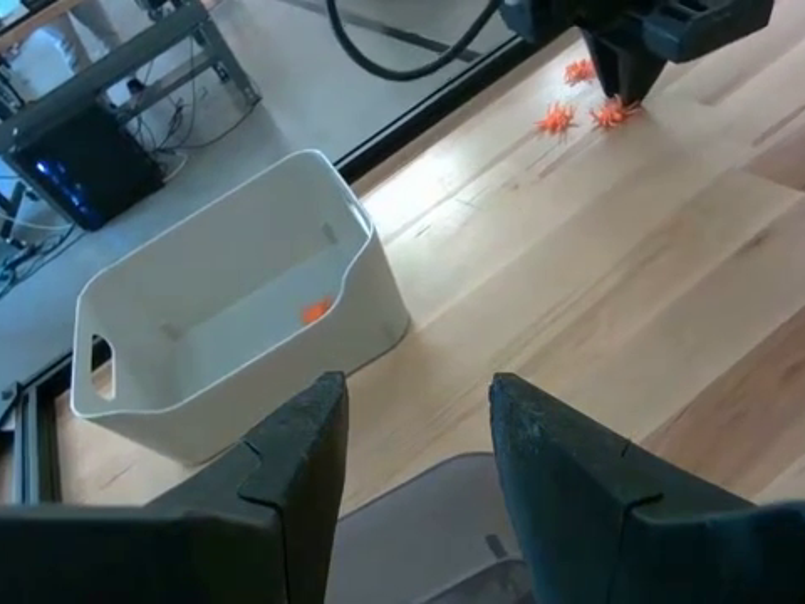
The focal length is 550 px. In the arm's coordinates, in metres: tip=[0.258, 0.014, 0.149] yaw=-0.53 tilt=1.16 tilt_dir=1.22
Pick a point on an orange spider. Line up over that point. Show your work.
Orange spider: pixel (559, 119)
Spot straight below the gripper: below the picture
Offset right in the picture ≈ 0.083 m
Offset up in the picture ≈ 0.334 m
Picture right, in the arm's axes = (cos(yaw), sin(yaw)) = (cos(-0.53), sin(-0.53)) = (0.863, -0.506)
Picture up, in the arm's axes = (-sin(yaw), cos(yaw)) = (0.506, 0.863)
Move = offset right * picture right + offset up * picture up = 0.083 * (0.863, -0.506) + 0.334 * (0.506, 0.863) = (0.241, 0.246) m
Target = tip + move = (0.258, 0.014) + (0.241, 0.246) = (0.499, 0.260) m
Length of the move = sqrt(0.241^2 + 0.246^2) = 0.344 m
Lined up already (within 0.02 m)? 0.344 >= 0.02, so no
